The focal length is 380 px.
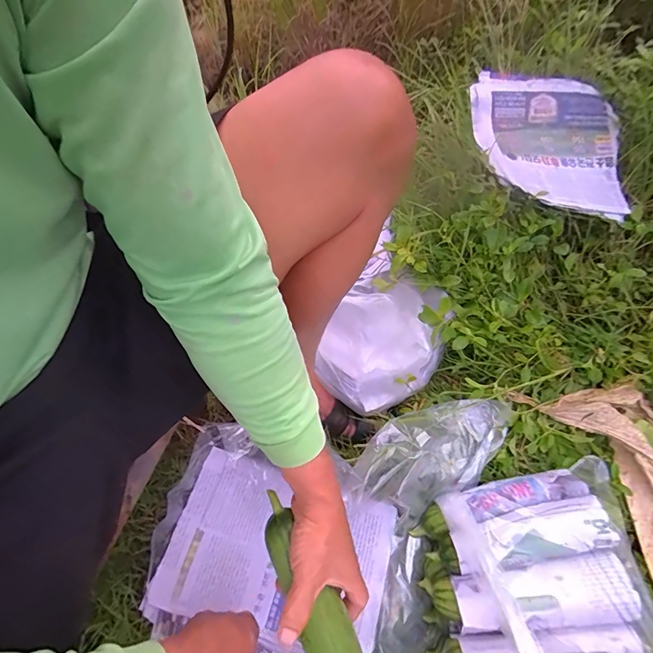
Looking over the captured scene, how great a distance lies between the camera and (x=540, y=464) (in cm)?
61.3

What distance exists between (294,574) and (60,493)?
0.22m

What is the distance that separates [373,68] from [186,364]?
0.967 ft

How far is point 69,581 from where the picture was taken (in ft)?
0.97

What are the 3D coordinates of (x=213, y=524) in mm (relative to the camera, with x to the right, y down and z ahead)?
(-163, 287, 554)

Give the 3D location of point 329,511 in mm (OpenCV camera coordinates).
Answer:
(3, 185, 382)

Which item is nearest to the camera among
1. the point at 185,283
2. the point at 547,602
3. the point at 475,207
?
the point at 185,283

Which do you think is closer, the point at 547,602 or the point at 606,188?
the point at 547,602

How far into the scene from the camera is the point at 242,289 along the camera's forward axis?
30.7 centimetres

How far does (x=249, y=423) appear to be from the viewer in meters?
0.35

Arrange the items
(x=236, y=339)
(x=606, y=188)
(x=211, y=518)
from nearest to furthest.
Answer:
1. (x=236, y=339)
2. (x=211, y=518)
3. (x=606, y=188)

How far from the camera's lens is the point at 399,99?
30.4 centimetres

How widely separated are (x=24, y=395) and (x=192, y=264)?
0.17 metres

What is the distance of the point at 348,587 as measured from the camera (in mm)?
395

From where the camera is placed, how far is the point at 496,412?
59.5cm

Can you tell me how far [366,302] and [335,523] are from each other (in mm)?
299

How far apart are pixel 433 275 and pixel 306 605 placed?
48.8 cm

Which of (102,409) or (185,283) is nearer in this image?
(185,283)

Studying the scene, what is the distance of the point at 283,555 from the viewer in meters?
0.41

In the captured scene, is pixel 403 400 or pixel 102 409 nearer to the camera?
pixel 102 409

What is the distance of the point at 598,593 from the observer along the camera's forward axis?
1.453ft

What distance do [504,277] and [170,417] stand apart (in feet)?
1.90

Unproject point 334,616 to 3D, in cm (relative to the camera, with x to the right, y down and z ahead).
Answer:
(0.8, 28.8, 38.0)
